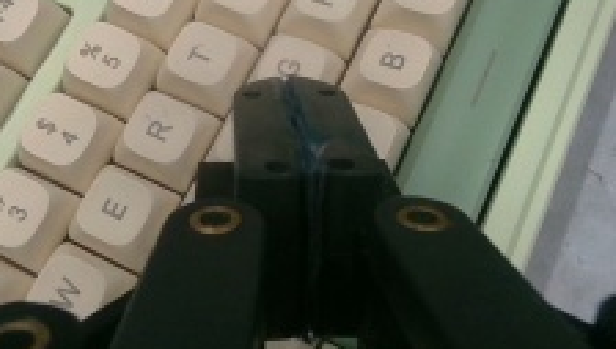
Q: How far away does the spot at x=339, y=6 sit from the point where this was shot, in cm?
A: The spot at x=339, y=6 sits about 13.0 centimetres away.
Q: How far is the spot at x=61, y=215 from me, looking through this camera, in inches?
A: 4.6 inches.
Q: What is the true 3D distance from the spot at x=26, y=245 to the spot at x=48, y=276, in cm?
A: Around 0.8 centimetres, point to point.
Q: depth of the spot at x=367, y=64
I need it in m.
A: It's about 0.125 metres away.
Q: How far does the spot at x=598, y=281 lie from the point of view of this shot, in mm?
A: It's about 137 millimetres away.
